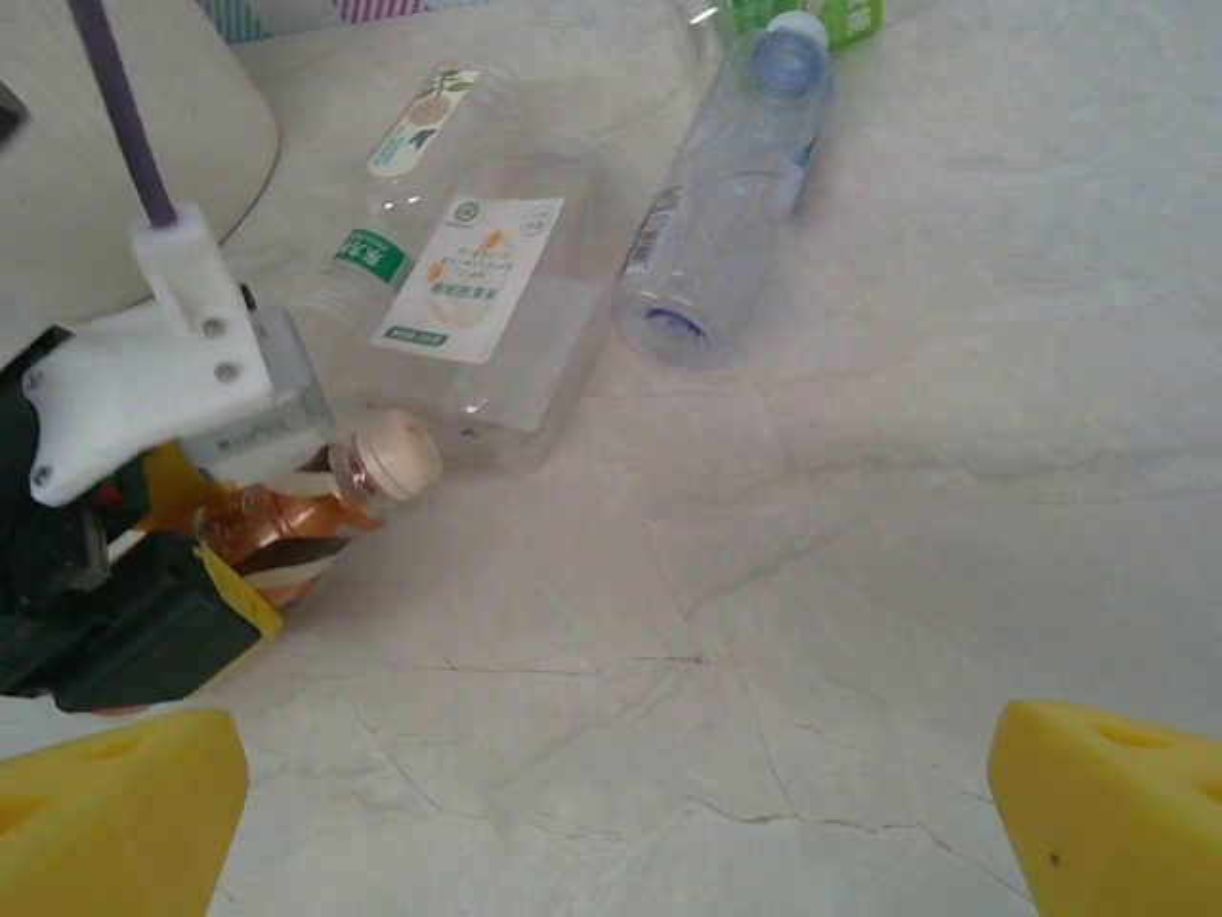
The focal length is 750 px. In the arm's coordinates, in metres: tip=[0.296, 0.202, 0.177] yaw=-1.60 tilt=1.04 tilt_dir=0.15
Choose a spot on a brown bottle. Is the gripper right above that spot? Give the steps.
Brown bottle: at (281, 530)
Going straight down, the gripper lands at: (775, 851)
Offset right in the image ≈ -0.150 m
Offset up in the image ≈ 0.099 m
Image right, in the arm's axes = (cos(yaw), sin(yaw)) = (cos(-1.60), sin(-1.60)) = (-0.029, -1.000)
Image up, in the arm's axes = (-sin(yaw), cos(yaw)) = (1.000, -0.029)
Move = offset right × image right + offset up × image up = -0.150 × (-0.029, -1.000) + 0.099 × (1.000, -0.029) = (0.103, 0.147) m
Goal = tip + move = (0.296, 0.202) + (0.103, 0.147) = (0.399, 0.349) m
Distance to move = √(0.103² + 0.147²) = 0.179 m
Lined up (within 0.02 m)? 0.179 ≥ 0.02, so no
